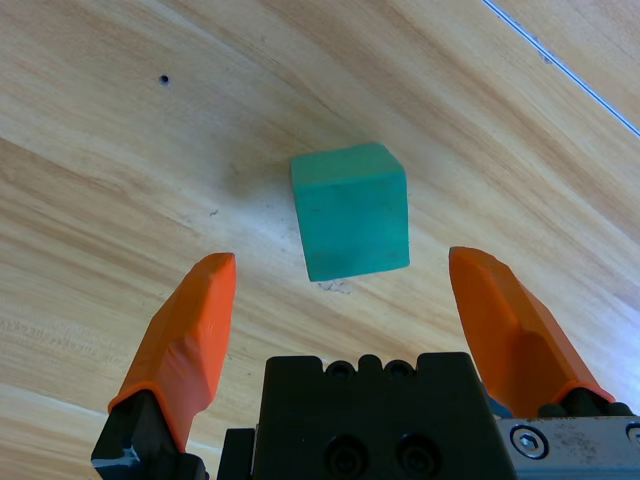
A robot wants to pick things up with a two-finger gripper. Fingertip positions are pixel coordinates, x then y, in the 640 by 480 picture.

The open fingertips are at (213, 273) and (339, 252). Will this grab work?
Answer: No

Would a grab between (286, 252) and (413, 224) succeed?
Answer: Yes

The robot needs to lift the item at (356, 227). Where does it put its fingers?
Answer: [[272, 211], [415, 188]]

